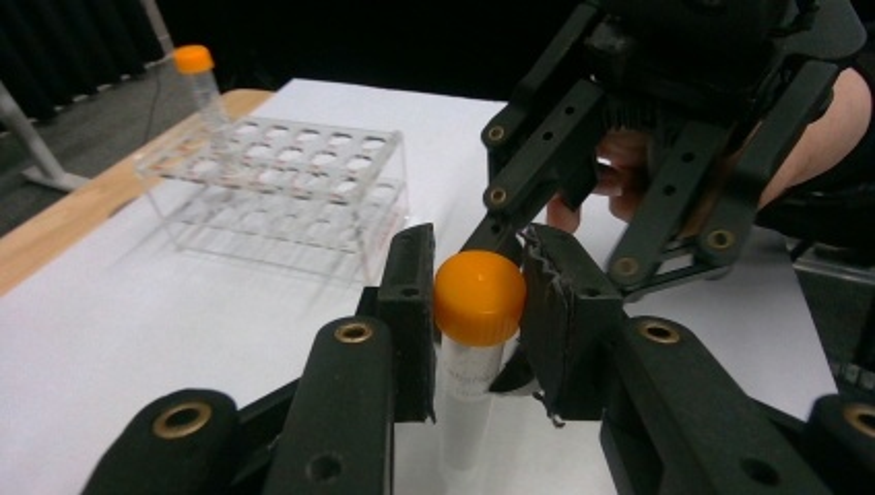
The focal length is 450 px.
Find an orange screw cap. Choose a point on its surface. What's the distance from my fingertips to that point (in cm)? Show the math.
Where the fingertips would meet: at (475, 277), depth ≈ 11.4 cm
Orange screw cap: at (477, 279), depth ≈ 9.3 cm
Ahead = object depth − fingertip depth = 9.3 − 11.4 = -2.1 cm
Right of the fingertips ≈ -0.1 cm
Down from the fingertips ≈ -0.1 cm
Total distance = √(ahead² + right² + down²) = √((-2.1)² + (-0.1)² + (-0.1)²) = 2.1 cm
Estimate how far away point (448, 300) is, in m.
0.09
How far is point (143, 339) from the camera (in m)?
0.27
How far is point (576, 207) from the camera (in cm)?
16.9
